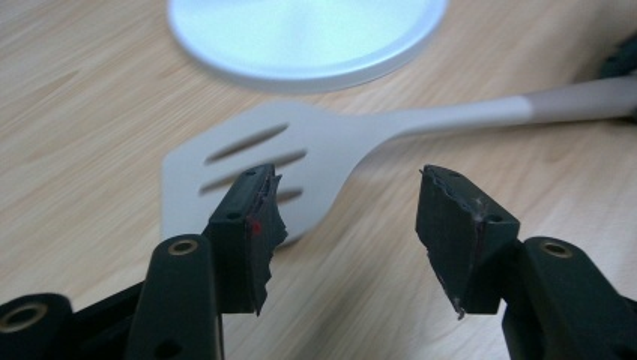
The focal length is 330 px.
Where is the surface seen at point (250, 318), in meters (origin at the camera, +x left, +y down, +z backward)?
(0.030, 0.060, -0.142)

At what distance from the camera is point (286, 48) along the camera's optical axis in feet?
0.702

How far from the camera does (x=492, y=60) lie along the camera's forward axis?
213 millimetres

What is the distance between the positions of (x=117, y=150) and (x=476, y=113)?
0.202 m

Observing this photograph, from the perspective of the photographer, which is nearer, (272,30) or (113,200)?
(113,200)

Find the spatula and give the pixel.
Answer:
[248, 161]

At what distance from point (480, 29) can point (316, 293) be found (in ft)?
0.697

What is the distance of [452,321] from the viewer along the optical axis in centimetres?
13.7

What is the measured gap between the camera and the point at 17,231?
16.9 cm

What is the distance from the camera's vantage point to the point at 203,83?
0.713ft

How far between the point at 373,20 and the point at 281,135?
11.2cm

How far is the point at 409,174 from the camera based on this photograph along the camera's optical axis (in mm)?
173

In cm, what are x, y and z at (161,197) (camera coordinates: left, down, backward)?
(8.4, 0.9, -17.3)

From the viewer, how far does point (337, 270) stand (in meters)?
0.150

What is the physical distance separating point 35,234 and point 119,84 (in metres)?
0.108

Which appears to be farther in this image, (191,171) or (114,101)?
(114,101)

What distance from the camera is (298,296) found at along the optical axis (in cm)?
14.5

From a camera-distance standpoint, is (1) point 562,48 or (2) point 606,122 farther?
(1) point 562,48
